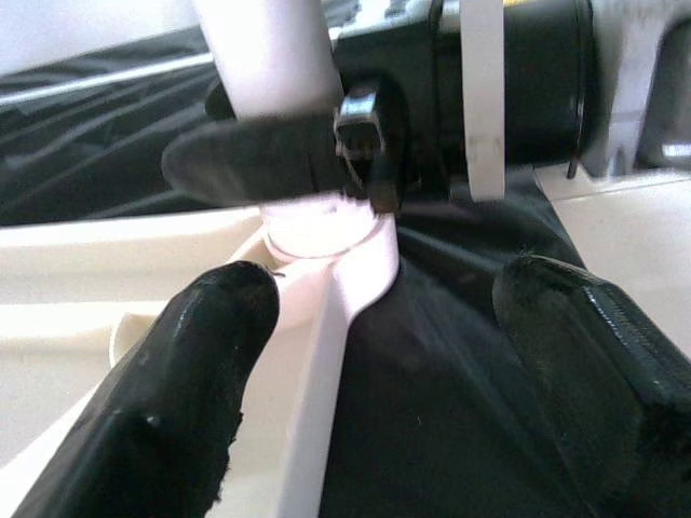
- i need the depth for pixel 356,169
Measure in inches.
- Seen from the camera, pixel 356,169 lies at a depth of 4.4in.
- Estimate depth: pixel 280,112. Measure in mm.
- From the lens, pixel 280,112 is about 127mm away.
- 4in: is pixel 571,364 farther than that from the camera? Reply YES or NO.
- NO.
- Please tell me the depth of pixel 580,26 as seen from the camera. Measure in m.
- The z-distance from the camera to pixel 580,26 is 0.095m.
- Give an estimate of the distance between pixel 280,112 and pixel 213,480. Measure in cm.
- Straight-line distance, pixel 280,112 to pixel 213,480: 9.8cm.
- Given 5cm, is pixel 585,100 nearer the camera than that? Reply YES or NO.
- NO.
